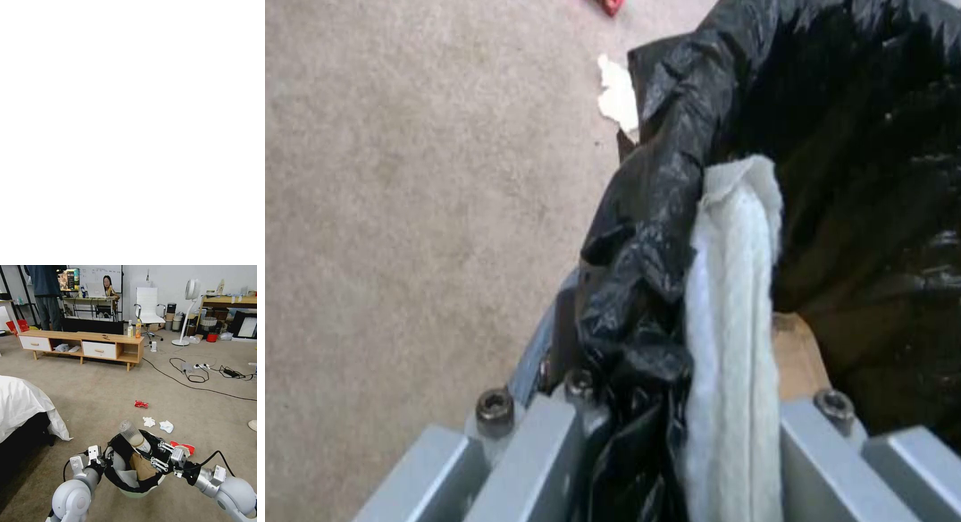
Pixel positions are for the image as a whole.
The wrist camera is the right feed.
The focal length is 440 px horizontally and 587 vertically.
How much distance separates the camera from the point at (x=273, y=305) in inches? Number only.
14.9
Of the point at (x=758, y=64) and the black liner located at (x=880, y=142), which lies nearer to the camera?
point at (x=758, y=64)
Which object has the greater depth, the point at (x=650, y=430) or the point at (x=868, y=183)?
point at (x=868, y=183)
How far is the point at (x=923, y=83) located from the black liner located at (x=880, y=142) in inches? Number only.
0.9
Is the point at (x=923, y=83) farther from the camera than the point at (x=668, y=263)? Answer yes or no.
yes
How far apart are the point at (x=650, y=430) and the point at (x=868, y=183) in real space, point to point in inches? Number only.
6.0
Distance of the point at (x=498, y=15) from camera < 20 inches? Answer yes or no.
no
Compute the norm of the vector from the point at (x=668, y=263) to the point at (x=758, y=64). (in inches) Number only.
2.4
